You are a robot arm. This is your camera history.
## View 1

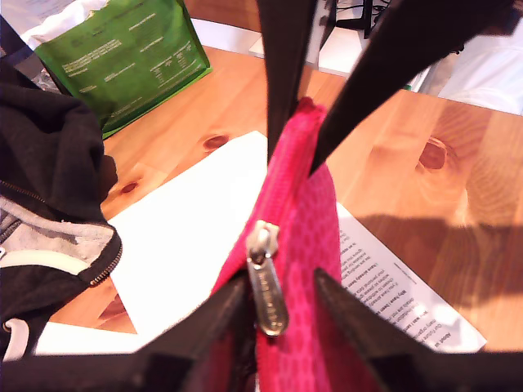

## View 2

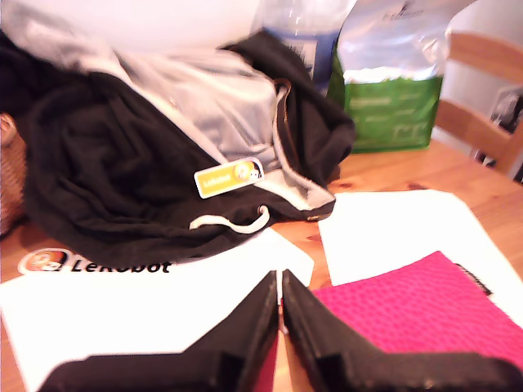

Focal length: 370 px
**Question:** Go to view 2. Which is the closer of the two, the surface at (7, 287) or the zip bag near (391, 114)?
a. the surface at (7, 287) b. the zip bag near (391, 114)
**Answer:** a. the surface at (7, 287)

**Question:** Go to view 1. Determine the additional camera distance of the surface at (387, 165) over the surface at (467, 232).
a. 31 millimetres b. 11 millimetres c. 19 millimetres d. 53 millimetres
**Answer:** d. 53 millimetres

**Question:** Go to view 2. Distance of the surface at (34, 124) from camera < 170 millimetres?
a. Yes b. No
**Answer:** b. No

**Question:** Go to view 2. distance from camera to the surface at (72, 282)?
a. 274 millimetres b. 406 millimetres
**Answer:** b. 406 millimetres

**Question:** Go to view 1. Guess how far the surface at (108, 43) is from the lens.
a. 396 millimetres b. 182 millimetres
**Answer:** a. 396 millimetres

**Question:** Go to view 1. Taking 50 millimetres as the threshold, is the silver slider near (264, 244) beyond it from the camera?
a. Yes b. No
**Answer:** a. Yes

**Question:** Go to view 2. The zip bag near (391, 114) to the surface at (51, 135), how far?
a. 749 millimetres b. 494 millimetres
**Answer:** b. 494 millimetres

